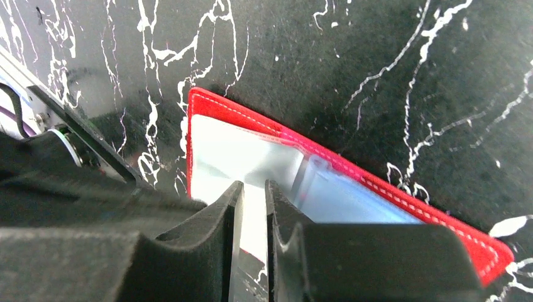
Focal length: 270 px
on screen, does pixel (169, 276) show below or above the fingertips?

below

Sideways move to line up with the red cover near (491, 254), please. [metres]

right 0.033 meters

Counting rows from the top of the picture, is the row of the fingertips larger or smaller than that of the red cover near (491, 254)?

smaller

